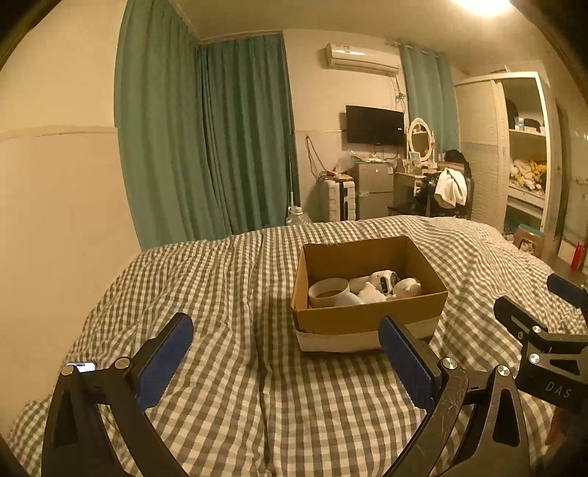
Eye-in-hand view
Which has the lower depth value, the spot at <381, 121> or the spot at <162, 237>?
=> The spot at <162, 237> is nearer the lens.
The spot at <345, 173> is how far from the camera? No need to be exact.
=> About 2161 mm.
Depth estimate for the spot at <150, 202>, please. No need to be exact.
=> Roughly 1077 mm.
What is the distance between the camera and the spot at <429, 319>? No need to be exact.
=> Roughly 265 mm from the viewpoint.
